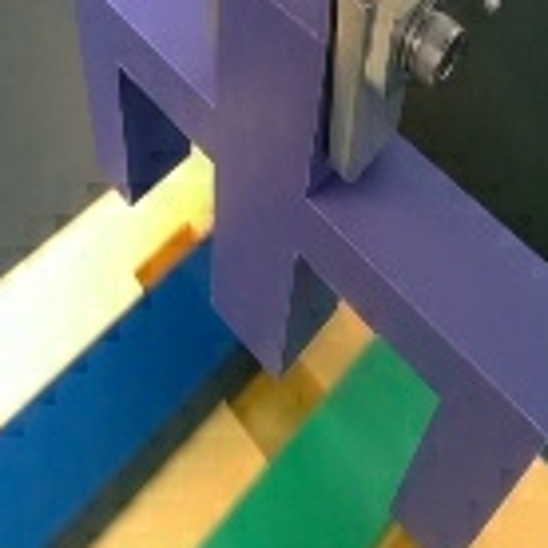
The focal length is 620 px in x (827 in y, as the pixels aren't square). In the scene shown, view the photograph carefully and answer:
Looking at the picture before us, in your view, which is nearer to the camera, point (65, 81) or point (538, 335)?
point (538, 335)

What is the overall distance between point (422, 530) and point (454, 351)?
5.9cm

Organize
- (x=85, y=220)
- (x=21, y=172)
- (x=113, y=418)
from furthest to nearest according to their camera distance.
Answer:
(x=21, y=172) > (x=85, y=220) > (x=113, y=418)

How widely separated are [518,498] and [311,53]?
179 millimetres

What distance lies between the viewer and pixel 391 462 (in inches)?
8.55

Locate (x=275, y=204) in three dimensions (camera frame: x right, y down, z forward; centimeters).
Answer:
(0.0, -1.3, 15.2)

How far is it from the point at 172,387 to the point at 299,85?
0.124m

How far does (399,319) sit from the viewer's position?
5.38 inches

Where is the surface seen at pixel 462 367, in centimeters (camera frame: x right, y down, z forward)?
(3.8, 1.4, 12.7)

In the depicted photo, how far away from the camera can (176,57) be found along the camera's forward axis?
0.520 ft

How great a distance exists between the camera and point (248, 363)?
25.3cm

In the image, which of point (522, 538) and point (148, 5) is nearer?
point (148, 5)

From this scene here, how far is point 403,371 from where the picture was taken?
0.232 metres

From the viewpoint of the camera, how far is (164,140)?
215mm

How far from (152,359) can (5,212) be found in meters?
0.171

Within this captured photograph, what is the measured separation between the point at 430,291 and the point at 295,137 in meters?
0.038

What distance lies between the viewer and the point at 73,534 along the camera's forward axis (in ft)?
0.694

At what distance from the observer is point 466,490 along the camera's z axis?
0.482 feet

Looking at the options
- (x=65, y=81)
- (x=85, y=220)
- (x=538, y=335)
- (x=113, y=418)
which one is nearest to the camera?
(x=538, y=335)

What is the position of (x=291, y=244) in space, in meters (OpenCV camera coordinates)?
(0.004, -0.006, 0.155)

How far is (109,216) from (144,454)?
100 millimetres

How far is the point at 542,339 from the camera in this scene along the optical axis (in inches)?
5.06

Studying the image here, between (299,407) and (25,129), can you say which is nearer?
(299,407)
